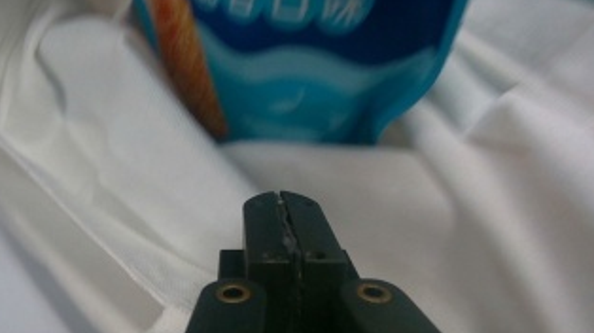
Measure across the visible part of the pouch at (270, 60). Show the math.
Real size: about 10.2 cm
Edge pixels: (165, 60), (443, 60)
Size in pixels = 443 - 165 = 278 px
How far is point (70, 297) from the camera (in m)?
0.179
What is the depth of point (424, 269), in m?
0.144
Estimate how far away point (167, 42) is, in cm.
16.1
